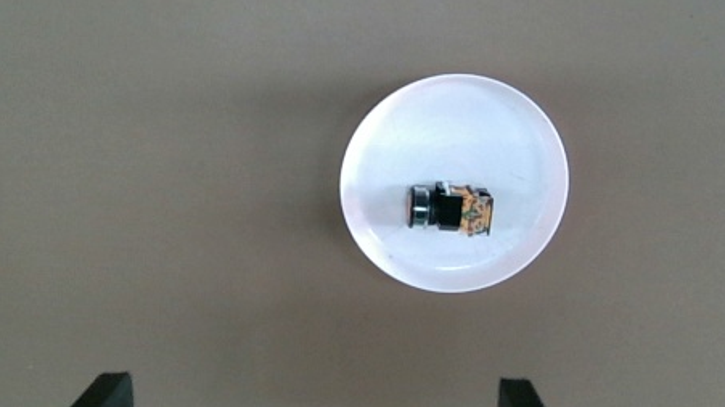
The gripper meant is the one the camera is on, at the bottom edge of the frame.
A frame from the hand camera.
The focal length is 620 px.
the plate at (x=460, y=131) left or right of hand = Right.
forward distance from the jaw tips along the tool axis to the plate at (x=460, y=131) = 14.0 in.
